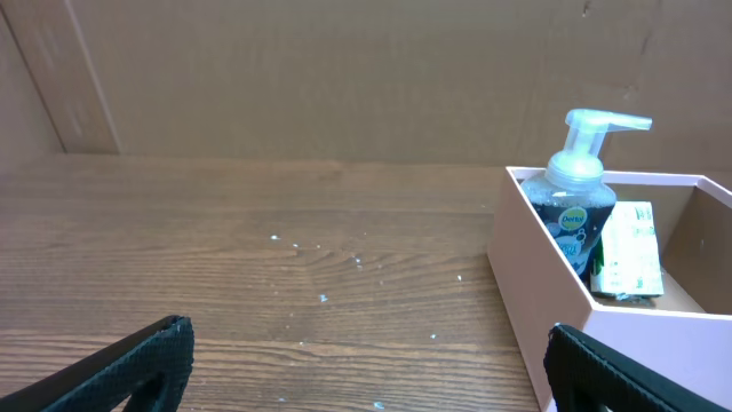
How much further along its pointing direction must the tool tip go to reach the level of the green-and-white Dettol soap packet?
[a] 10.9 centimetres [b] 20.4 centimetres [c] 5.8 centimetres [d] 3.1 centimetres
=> b
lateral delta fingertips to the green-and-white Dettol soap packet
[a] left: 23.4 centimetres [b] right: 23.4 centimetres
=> b
